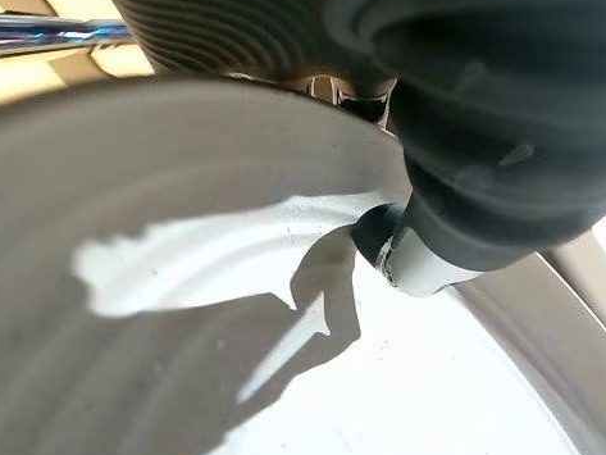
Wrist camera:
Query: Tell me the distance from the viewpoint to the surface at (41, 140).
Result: approx. 0.103 m
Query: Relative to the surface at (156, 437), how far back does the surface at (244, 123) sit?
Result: approx. 0.031 m
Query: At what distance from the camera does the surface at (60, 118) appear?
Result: approx. 0.107 m
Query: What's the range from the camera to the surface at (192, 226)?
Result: approx. 0.130 m
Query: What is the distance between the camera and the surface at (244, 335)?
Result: approx. 0.125 m
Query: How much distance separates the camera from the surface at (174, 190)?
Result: approx. 0.128 m
